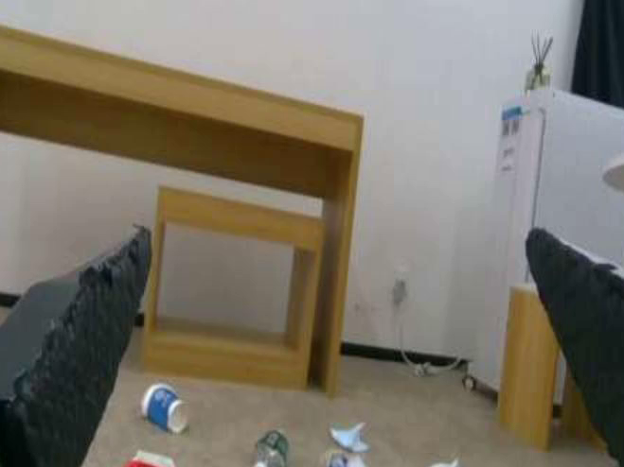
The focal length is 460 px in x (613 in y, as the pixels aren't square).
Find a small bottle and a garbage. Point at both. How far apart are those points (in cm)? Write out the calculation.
Small bottle: pixel (273, 445), depth ≈ 111.6 cm
Garbage: pixel (162, 407), depth ≈ 119.9 cm
Difference in the image plane ≈ 30.0 cm
Depth difference = 119.9 - 111.6 = 8.3 cm
Distance = √(difference in the image plane² + depth difference²) = √(30.0² + 8.3²) = 31.1 cm
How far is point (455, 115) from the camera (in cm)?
252.8
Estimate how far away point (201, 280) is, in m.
2.244
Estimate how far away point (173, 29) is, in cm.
219.0
